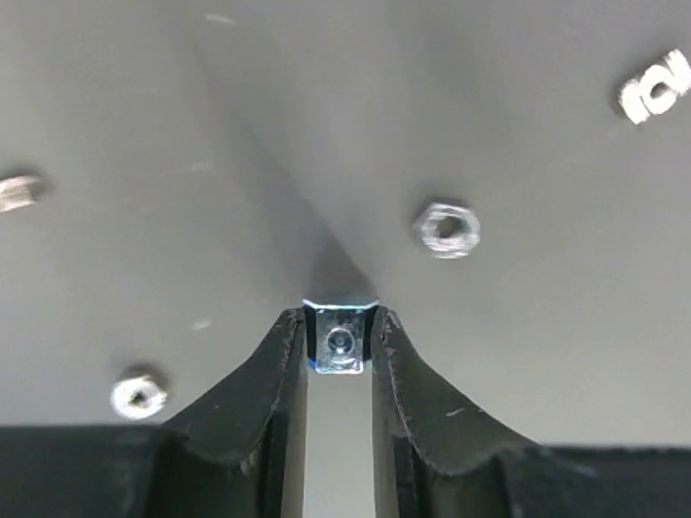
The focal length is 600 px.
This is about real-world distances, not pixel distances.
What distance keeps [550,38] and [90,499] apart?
0.424 ft

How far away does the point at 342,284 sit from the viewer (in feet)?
0.52

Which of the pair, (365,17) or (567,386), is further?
(567,386)

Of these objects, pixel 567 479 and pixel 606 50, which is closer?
pixel 567 479

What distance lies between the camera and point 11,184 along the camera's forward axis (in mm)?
148

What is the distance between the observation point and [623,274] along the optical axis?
0.495ft

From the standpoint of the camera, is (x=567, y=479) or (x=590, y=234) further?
(x=590, y=234)

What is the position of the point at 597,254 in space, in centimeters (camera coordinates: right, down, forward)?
(6.3, -0.1, 14.9)

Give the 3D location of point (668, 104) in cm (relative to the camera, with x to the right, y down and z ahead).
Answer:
(7.2, -3.4, 13.1)

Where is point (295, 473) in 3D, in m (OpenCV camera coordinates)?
(-0.008, 0.033, 0.091)

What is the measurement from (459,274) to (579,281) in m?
0.03

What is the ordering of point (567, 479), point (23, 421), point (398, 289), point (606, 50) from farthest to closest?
point (23, 421), point (398, 289), point (606, 50), point (567, 479)

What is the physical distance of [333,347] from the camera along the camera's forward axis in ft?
0.47

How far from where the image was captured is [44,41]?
0.14m

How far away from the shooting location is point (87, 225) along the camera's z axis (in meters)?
0.15

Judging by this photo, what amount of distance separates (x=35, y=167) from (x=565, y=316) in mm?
143

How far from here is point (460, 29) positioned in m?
0.13

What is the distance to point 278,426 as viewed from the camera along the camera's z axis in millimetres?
80

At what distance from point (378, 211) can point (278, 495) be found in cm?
9.0

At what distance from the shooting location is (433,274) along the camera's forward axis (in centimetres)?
15.4

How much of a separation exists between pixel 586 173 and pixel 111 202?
0.388ft

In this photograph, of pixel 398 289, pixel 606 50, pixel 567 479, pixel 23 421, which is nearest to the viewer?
pixel 567 479
